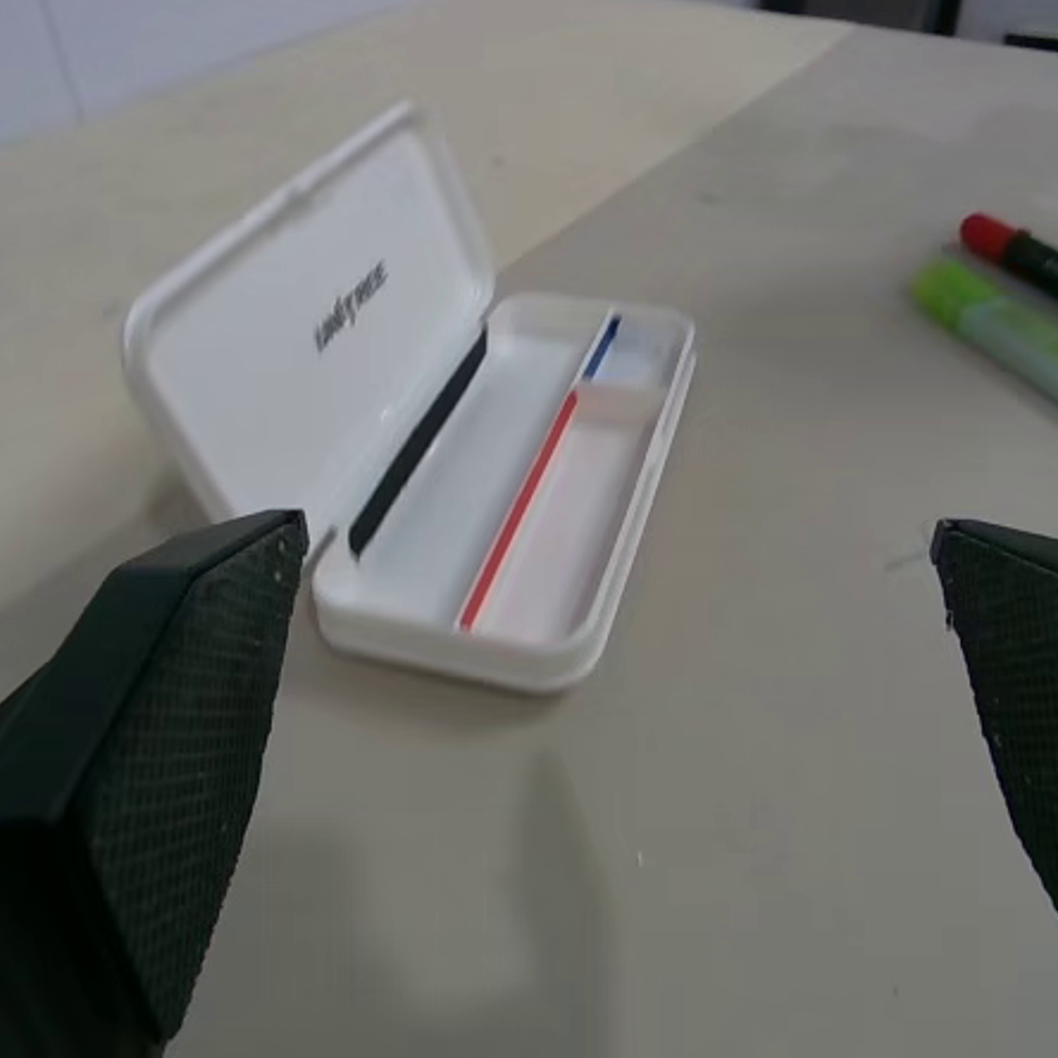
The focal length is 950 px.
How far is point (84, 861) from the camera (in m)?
0.058
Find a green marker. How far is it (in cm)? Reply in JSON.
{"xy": [1054, 361], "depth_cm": 34.5}
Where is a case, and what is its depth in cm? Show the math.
Position in the image: (325, 365)
Edges: (208, 246), (626, 573)
Size in the image = sqrt((626 - 208)**2 + (573 - 246)**2) = 531 px
Physical size ~ 13.6 cm
Depth = focal length * physical size / size in the image = 950 * 13.6 / 531 = 24.3 cm
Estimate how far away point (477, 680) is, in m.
0.241
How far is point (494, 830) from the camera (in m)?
0.216
